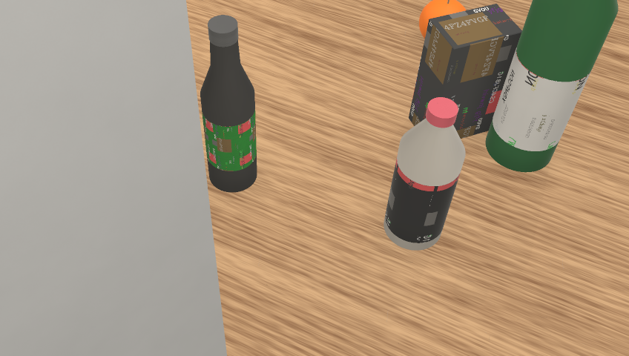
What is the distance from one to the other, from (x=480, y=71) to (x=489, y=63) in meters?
0.014

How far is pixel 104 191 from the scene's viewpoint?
37.9cm

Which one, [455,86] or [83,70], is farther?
[455,86]

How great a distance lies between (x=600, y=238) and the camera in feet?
2.720

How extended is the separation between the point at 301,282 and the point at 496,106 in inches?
13.95

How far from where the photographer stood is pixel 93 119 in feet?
1.121

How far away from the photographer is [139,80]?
0.350 metres

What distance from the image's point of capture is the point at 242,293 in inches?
29.86

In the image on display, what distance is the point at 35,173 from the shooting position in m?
0.334

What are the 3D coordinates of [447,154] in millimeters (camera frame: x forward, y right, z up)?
(696, 134, 24)

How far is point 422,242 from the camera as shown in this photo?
0.794m

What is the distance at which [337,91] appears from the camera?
3.204 ft

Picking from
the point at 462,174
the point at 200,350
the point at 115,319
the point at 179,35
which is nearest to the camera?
the point at 179,35

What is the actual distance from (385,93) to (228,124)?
0.299 meters

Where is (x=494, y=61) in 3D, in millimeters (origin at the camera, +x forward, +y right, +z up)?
(833, 217, 140)

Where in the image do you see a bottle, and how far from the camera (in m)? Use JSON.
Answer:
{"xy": [228, 111], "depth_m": 0.745}

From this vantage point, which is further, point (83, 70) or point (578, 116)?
point (578, 116)

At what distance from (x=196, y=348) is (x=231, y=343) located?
0.142m
